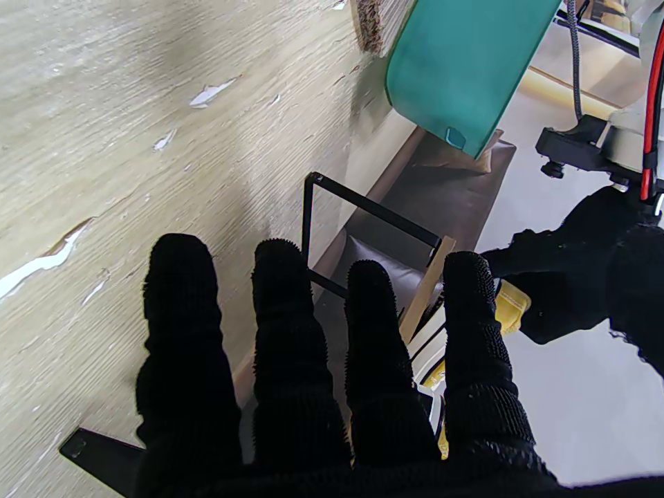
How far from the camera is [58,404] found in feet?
0.752

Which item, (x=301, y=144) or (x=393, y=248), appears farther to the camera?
(x=393, y=248)

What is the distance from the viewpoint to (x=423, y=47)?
0.410 m

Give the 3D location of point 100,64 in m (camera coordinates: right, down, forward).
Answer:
(-0.088, -0.071, 0.153)

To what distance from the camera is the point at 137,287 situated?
24.1cm

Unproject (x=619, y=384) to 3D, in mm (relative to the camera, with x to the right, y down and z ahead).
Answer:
(409, 194, 499)

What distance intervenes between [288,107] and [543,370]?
19.21 inches

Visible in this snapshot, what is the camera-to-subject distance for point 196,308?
0.273 feet

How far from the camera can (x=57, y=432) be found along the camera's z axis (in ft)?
0.788

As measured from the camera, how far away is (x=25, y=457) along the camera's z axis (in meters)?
0.225

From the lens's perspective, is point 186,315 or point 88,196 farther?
point 88,196

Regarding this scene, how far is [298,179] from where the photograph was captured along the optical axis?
1.258ft

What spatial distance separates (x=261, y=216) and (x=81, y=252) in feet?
0.554

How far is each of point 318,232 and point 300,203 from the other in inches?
4.53

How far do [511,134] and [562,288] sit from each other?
0.610 m

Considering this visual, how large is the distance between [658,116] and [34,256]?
338 millimetres

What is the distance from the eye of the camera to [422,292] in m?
0.334

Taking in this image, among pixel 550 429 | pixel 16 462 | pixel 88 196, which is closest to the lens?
pixel 88 196

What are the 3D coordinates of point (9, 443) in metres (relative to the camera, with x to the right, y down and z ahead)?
(-0.165, 0.099, 0.209)

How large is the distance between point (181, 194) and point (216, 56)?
0.080 m

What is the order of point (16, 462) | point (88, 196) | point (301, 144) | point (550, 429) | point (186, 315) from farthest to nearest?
point (550, 429) → point (301, 144) → point (16, 462) → point (88, 196) → point (186, 315)

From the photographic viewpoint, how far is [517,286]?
284mm

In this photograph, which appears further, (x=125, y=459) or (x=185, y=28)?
(x=125, y=459)
